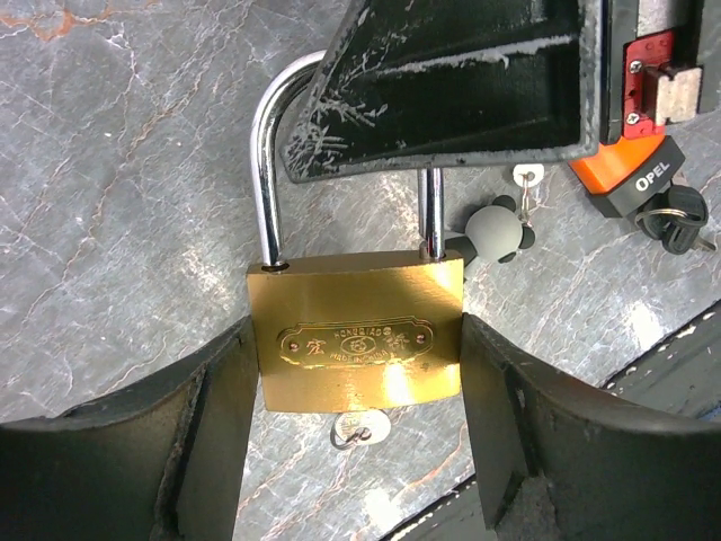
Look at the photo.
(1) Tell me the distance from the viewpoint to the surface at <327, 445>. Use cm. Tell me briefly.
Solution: Maybe 23.5 centimeters.
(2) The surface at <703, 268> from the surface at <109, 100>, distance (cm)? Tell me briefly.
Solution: ~32.8 centimeters
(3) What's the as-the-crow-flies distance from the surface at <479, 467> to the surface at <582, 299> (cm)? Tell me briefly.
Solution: 16.3 centimeters
